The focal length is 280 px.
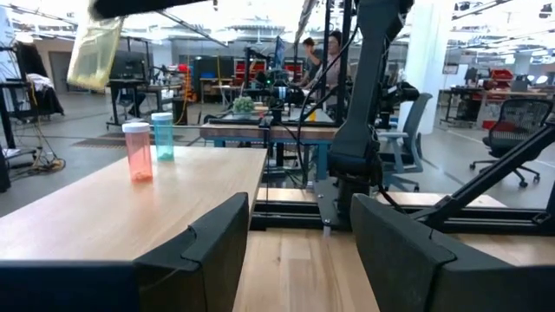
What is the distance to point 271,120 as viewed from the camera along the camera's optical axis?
154.2 cm

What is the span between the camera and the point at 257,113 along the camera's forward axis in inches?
68.23

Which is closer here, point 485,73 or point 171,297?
point 171,297

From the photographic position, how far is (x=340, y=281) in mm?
364

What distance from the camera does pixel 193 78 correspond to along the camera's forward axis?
16.577ft

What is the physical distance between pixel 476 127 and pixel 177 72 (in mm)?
5683

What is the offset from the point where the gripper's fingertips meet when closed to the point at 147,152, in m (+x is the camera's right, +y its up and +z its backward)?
(-0.152, 0.026, -0.192)

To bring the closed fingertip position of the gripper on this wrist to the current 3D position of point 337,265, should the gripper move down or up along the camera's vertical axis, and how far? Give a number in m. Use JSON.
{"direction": "down", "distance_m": 0.132}

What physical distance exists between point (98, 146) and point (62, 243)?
174.78 inches

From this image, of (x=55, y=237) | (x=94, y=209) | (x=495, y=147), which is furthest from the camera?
(x=495, y=147)

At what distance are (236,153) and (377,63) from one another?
270 millimetres

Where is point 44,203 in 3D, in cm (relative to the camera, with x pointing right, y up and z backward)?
(-20.4, -3.9, -24.1)

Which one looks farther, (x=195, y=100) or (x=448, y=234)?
(x=195, y=100)

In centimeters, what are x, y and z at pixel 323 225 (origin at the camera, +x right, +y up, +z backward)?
(7.4, -11.3, -46.9)

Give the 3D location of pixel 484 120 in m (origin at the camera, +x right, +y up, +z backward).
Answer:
(3.855, 0.705, -5.230)

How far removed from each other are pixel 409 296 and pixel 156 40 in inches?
223.78

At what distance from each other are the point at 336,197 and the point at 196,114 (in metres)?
5.138

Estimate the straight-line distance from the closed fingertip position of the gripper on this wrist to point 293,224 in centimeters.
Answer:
39.2

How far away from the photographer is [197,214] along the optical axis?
233 millimetres

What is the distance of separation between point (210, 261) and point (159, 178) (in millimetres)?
274

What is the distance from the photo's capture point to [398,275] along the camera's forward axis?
0.074 metres

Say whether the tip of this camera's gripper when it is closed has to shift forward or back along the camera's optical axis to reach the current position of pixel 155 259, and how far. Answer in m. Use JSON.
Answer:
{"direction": "back", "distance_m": 0.052}

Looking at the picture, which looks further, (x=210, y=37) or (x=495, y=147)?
(x=210, y=37)

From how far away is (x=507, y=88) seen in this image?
4.882 m

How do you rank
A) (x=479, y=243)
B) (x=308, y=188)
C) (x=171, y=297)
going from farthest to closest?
(x=308, y=188) > (x=479, y=243) > (x=171, y=297)

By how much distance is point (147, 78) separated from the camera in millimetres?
4924

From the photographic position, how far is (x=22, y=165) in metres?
3.076
